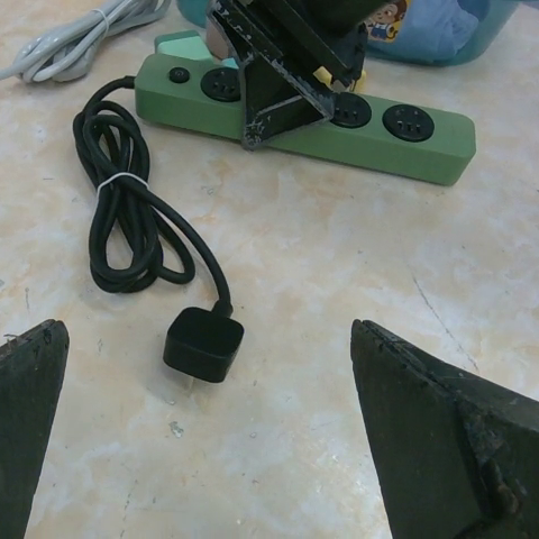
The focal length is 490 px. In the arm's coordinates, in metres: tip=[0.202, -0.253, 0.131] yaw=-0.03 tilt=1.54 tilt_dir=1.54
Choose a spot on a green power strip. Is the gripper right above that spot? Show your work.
Green power strip: at (432, 160)
Where the gripper would land: (207, 455)
Error right in the image ≈ 0.162 m
Error up in the image ≈ 0.199 m
Image right, in the arm's axes = (cos(yaw), sin(yaw)) = (cos(-0.03), sin(-0.03)) = (1.000, -0.030)
Image up, in the arm's axes = (-sin(yaw), cos(yaw)) = (0.030, 1.000)
Move = error right × image right + error up × image up = 0.162 × (1.000, -0.030) + 0.199 × (0.030, 1.000) = (0.168, 0.194) m
New position = tip + move = (0.202, -0.253) + (0.168, 0.194) = (0.370, -0.059) m
Length of the move = √(0.168² + 0.194²) = 0.257 m
Lined up (within 0.02 m)? 0.257 ≥ 0.02, so no
